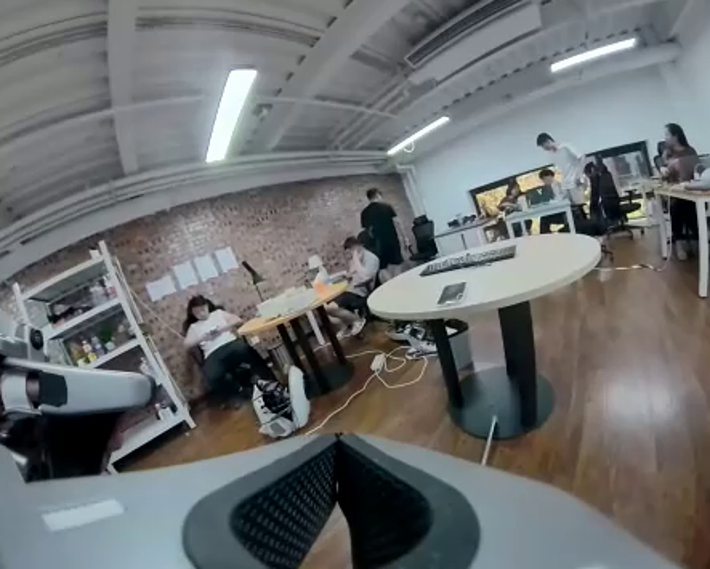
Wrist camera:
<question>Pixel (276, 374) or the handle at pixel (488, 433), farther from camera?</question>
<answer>pixel (276, 374)</answer>
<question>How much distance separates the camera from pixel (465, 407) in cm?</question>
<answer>~110.0 cm</answer>
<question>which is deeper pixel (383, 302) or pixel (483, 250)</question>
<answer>pixel (483, 250)</answer>
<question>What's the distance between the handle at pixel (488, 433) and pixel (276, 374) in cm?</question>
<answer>~211.9 cm</answer>
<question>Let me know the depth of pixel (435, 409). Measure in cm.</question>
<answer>~118.1 cm</answer>
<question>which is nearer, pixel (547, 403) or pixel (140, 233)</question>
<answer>pixel (547, 403)</answer>
